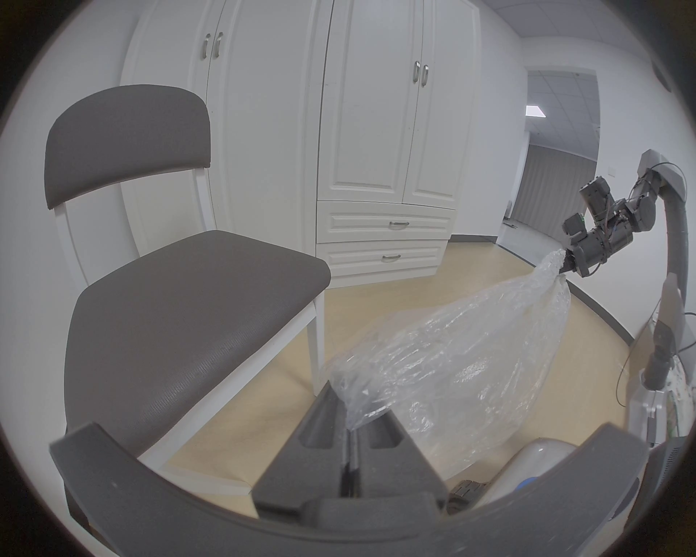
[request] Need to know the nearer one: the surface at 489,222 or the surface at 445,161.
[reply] the surface at 445,161
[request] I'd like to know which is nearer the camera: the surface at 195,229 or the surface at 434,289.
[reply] the surface at 195,229
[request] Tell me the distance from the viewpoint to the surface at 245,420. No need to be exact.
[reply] 407 millimetres
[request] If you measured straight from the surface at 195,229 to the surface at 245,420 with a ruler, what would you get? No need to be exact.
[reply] 688 millimetres
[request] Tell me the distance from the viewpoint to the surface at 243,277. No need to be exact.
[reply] 236 millimetres
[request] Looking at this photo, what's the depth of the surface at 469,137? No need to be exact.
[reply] 722 millimetres
